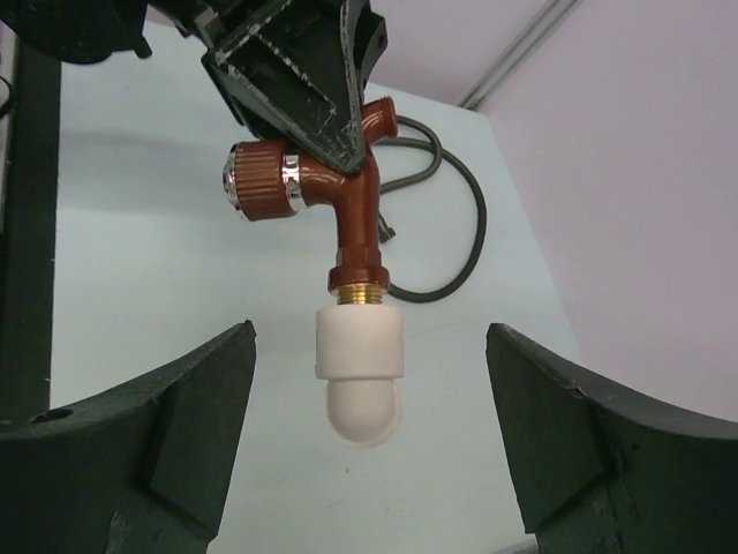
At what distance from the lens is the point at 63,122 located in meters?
0.459

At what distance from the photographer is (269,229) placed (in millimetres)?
527

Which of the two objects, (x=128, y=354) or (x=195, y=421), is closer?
(x=195, y=421)

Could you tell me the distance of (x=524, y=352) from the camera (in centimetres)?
11.3

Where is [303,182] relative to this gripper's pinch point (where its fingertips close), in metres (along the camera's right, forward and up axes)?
(-0.031, 0.056, 0.061)

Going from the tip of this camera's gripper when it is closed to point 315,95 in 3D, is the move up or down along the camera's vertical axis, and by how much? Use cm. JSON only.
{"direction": "up", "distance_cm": 10.4}

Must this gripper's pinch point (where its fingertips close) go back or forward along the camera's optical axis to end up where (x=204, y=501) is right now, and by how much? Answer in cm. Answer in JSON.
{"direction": "back", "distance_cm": 4.6}

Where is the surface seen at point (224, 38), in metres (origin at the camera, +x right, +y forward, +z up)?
(-0.071, 0.211, 0.114)

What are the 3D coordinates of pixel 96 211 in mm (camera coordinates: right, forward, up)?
(-272, 437, 67)

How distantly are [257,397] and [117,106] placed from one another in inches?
14.08

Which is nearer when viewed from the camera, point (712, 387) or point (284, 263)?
point (284, 263)

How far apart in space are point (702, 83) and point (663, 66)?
63mm

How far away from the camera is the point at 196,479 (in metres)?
0.099

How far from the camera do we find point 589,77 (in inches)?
27.74

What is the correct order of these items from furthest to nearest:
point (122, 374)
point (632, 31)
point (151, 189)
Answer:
point (632, 31) > point (151, 189) > point (122, 374)

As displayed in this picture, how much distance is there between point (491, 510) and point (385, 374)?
16.81 inches

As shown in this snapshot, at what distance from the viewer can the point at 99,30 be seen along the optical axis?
0.263 meters

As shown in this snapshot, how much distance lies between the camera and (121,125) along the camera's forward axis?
19.31 inches

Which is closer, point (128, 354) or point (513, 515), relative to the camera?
point (128, 354)

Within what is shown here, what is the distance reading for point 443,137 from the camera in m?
0.789

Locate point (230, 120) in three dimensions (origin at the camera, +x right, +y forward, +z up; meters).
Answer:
(-0.182, 0.568, 0.202)

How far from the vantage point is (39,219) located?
409mm

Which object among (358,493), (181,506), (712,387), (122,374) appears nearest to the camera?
(181,506)

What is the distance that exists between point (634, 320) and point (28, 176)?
75.4cm

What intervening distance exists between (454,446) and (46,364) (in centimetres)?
41.4

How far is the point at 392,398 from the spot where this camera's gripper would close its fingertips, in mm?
41

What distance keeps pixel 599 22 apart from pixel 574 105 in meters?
0.123
